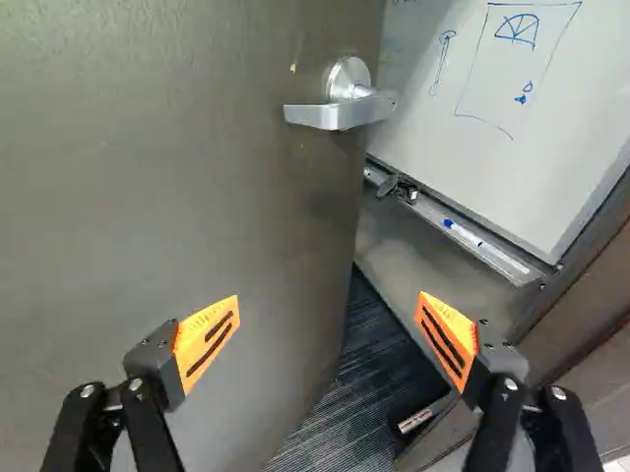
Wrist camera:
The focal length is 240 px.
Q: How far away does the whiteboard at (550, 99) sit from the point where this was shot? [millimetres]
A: 435
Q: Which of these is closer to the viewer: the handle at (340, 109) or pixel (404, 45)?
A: handle at (340, 109)
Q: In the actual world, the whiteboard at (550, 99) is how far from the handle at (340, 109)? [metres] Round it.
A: 0.48
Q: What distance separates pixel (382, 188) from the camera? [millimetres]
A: 823
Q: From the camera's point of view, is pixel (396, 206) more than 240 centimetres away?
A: No.
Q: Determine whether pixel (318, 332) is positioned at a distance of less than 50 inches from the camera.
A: Yes.
